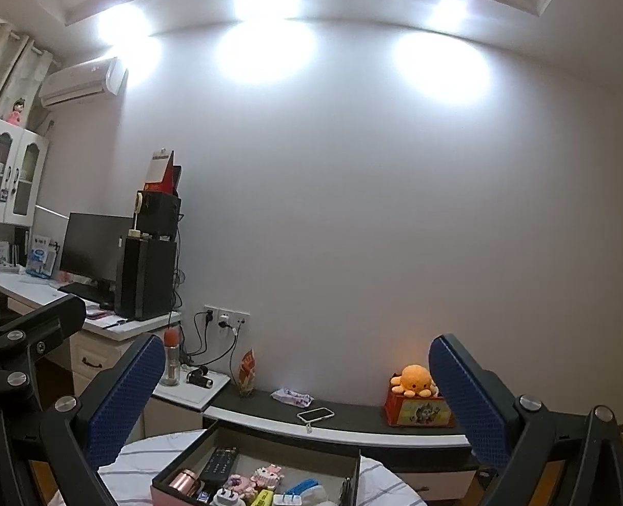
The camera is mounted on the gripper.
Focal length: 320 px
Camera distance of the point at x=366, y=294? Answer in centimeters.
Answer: 147.6 cm.
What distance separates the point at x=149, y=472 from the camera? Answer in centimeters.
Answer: 37.8 cm.
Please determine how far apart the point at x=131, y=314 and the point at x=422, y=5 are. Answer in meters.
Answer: 2.211 m.
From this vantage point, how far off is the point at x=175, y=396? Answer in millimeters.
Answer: 1169 mm.
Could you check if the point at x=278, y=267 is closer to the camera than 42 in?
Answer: Nope.
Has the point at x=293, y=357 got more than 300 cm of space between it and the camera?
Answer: Nope.
